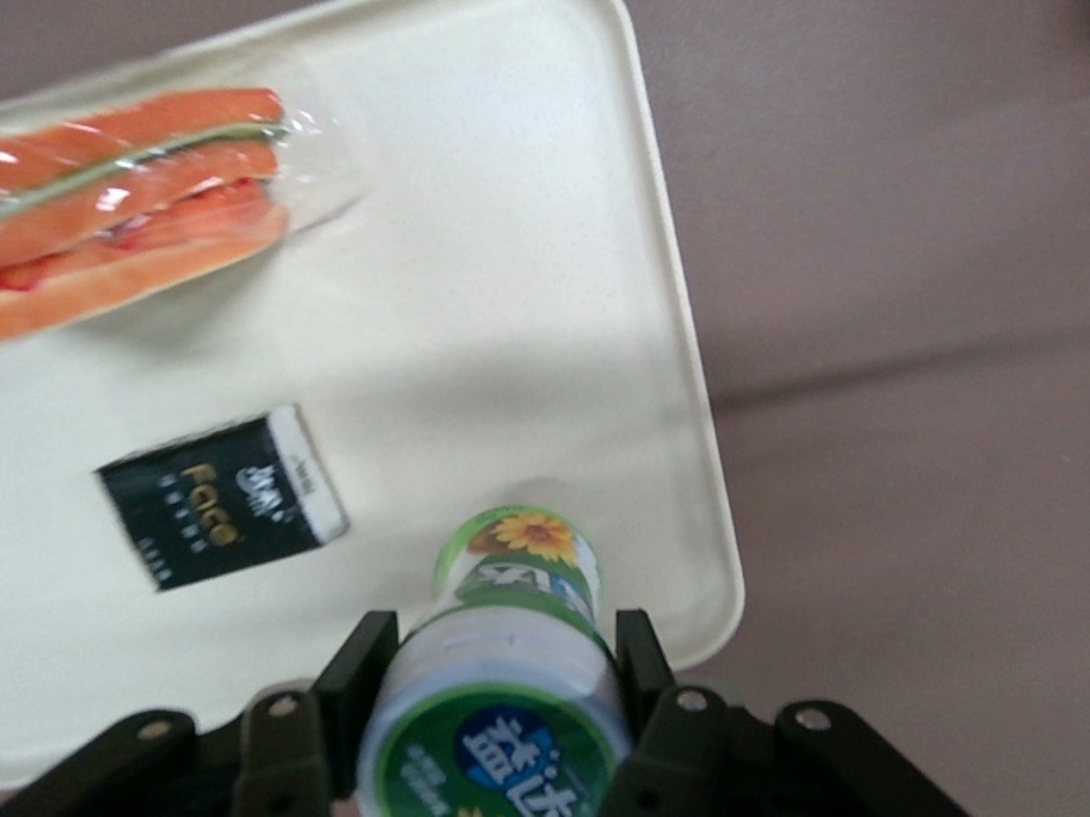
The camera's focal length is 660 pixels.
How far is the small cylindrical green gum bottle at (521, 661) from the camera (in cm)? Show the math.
True size ≈ 4.3 cm
Opposite edges: (392, 661), (613, 661)
Size in the image = 613 - 392 = 221 px
Distance = focal length × true size / size in the image = 660 × 4.3 / 221 = 12.8 cm
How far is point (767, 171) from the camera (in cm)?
22.9
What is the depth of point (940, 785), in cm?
29.1
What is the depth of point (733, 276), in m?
0.239
